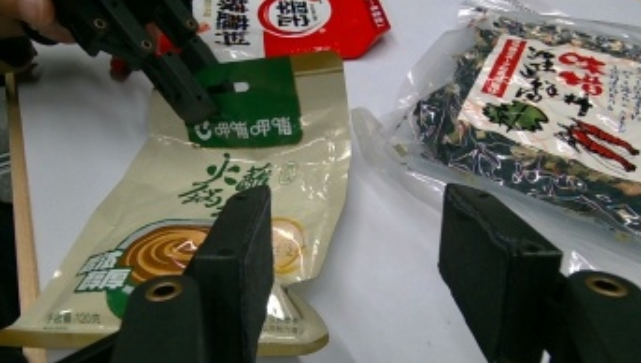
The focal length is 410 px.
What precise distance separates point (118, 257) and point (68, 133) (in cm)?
12.6

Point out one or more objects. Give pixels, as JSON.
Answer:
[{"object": "beige pouch", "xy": [208, 216]}]

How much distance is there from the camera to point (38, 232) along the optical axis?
209mm

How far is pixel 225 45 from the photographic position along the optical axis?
1.020ft

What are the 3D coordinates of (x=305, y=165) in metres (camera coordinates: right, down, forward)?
(-0.008, -0.009, 0.221)

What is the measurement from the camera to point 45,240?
0.205m

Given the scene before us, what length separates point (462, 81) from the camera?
25.5 cm

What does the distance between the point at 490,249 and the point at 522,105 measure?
194 mm

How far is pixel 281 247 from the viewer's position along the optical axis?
0.588 feet

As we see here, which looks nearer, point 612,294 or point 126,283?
point 612,294

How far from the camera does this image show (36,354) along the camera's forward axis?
168 mm

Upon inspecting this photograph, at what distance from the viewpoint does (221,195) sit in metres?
0.213

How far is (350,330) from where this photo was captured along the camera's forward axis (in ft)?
0.560

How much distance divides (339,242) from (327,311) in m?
0.036

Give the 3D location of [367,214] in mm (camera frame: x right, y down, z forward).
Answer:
(24, 17, 211)

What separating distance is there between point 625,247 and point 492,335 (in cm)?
14.7

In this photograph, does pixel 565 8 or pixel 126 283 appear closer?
pixel 126 283

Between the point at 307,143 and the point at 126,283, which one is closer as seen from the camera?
the point at 126,283
